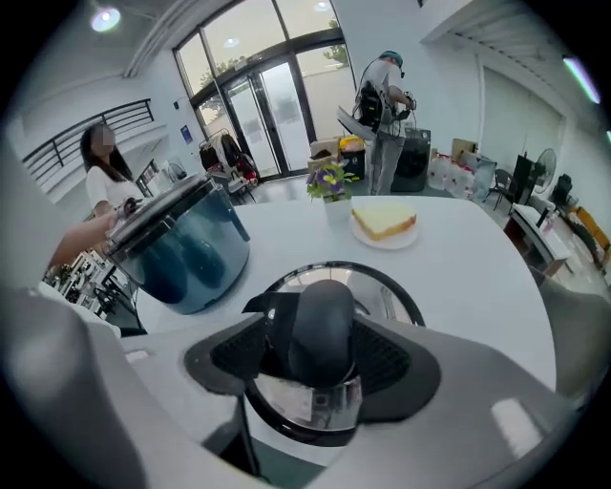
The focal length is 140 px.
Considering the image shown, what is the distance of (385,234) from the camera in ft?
0.902

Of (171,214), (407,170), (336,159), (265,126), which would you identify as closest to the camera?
(171,214)

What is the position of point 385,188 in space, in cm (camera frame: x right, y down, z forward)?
(90.0, -63.0, 141.2)

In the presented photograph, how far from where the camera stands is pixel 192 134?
2525 millimetres

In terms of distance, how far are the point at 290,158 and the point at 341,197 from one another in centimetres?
327.0

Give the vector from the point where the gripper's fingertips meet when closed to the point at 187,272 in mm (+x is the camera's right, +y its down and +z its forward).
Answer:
(-183, -9, 90)

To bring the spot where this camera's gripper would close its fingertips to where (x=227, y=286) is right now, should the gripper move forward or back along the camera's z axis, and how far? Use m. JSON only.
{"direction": "forward", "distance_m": 0.153}

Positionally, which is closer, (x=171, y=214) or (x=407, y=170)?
(x=171, y=214)

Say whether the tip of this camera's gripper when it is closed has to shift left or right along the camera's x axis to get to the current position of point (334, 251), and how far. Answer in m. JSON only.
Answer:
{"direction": "right", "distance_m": 0.072}

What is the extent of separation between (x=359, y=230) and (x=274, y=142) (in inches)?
134.04

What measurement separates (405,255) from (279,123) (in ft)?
11.276

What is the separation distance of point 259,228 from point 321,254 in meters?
0.242

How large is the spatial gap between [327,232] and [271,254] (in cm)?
14.7

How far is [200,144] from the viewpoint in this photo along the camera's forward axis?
108.01 inches

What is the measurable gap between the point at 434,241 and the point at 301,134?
325.1 cm

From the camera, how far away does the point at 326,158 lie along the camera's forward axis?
2072 millimetres

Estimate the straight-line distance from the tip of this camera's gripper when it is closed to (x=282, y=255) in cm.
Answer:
22.9

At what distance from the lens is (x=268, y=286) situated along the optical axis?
0.274 m

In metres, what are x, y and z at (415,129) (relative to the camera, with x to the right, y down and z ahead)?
(1.349, -1.402, 1.188)

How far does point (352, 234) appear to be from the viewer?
1.061 feet

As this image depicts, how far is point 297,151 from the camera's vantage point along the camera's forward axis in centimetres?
282.6

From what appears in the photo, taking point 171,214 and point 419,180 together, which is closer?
point 171,214

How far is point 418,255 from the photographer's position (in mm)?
239

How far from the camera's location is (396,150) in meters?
1.097

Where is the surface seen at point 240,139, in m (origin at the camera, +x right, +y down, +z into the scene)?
(-1.508, -2.505, 2.804)

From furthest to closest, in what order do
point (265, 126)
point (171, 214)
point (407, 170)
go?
point (265, 126) → point (407, 170) → point (171, 214)

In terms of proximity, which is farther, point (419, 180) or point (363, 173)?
point (363, 173)
